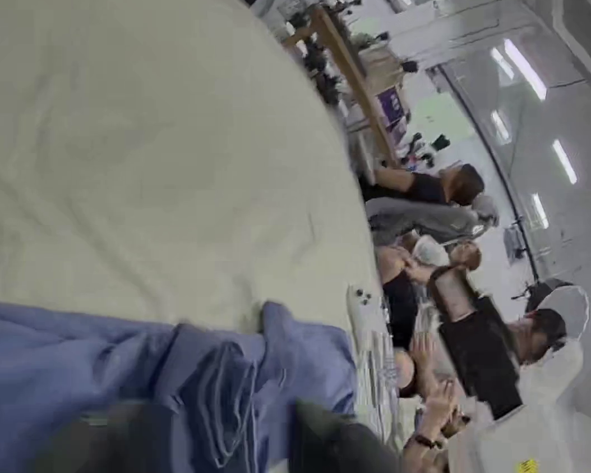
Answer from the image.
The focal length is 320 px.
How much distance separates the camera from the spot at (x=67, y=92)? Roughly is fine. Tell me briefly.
About 6 in from the camera.
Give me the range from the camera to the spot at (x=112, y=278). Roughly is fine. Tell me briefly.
I'd estimate 6 in.
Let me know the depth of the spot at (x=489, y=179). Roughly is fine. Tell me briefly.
Roughly 239 in from the viewpoint.
